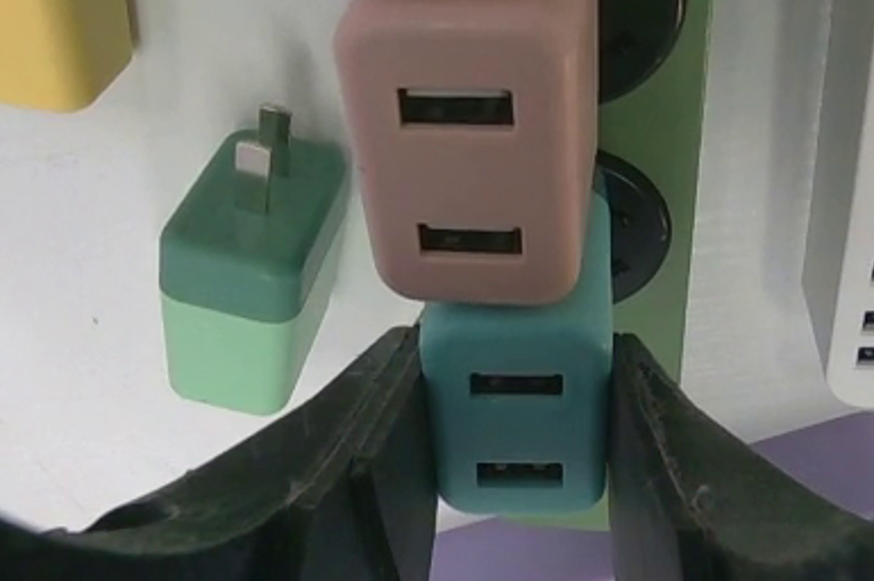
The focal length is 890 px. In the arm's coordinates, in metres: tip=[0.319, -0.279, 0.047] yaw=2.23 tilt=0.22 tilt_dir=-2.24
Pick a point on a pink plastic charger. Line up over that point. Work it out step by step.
Pink plastic charger: at (468, 146)
Going straight down, the gripper lands at: (543, 182)
Error right in the image ≈ -0.001 m
Error up in the image ≈ 0.055 m
Image right, in the arm's axes = (cos(yaw), sin(yaw)) = (cos(2.23), sin(2.23)) = (-0.612, 0.790)
Image up, in the arm's axes = (-sin(yaw), cos(yaw)) = (-0.790, -0.612)
Move = error right × image right + error up × image up = -0.001 × (-0.612, 0.790) + 0.055 × (-0.790, -0.612) = (-0.043, -0.034) m
Target = tip + move = (0.319, -0.279) + (-0.043, -0.034) = (0.276, -0.313) m
Distance to move = √((-0.043)² + (-0.034)²) = 0.055 m
Already lined up (within 0.02 m)? 0.055 ≥ 0.02, so no
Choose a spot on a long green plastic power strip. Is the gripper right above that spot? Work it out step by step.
Long green plastic power strip: at (675, 32)
Going straight down, the gripper lands at: (543, 182)
Error right in the image ≈ 0.023 m
Error up in the image ≈ 0.047 m
Image right, in the arm's axes = (cos(yaw), sin(yaw)) = (cos(2.23), sin(2.23)) = (-0.612, 0.790)
Image up, in the arm's axes = (-sin(yaw), cos(yaw)) = (-0.790, -0.612)
Move = error right × image right + error up × image up = 0.023 × (-0.612, 0.790) + 0.047 × (-0.790, -0.612) = (-0.051, -0.011) m
Target = tip + move = (0.319, -0.279) + (-0.051, -0.011) = (0.268, -0.290) m
Distance to move = √((-0.051)² + (-0.011)²) = 0.052 m
Lined up (within 0.02 m)? 0.052 ≥ 0.02, so no
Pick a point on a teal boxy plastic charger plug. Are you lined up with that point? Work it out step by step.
Teal boxy plastic charger plug: at (514, 418)
Going straight down, the gripper lands at: (543, 182)
Error right in the image ≈ 0.003 m
Error up in the image ≈ 0.028 m (as if seen from straight overhead; perspective puts the point's pixel below the landing spot)
Image right, in the arm's axes = (cos(yaw), sin(yaw)) = (cos(2.23), sin(2.23)) = (-0.612, 0.790)
Image up, in the arm's axes = (-sin(yaw), cos(yaw)) = (-0.790, -0.612)
Move = error right × image right + error up × image up = 0.003 × (-0.612, 0.790) + 0.028 × (-0.790, -0.612) = (-0.024, -0.015) m
Target = tip + move = (0.319, -0.279) + (-0.024, -0.015) = (0.295, -0.294) m
Distance to move = √((-0.024)² + (-0.015)²) = 0.028 m
Lined up (within 0.02 m)? 0.028 ≥ 0.02, so no
